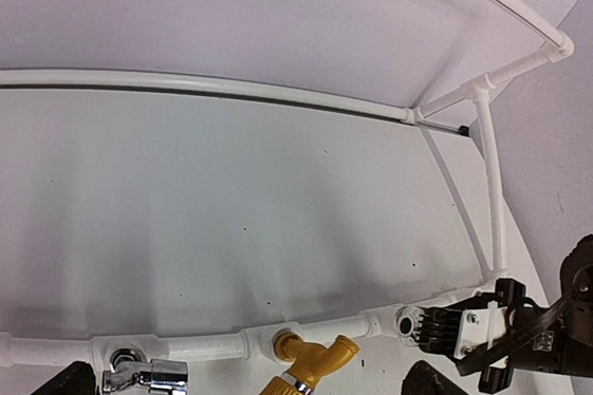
After exchanging the two side halves of this picture, would the left half contain the silver tap at [151, 383]?

no

If x were measured leftward from the right edge, which of the silver tap at [151, 383] and the image centre would have the higher x, the centre or the object?

the object

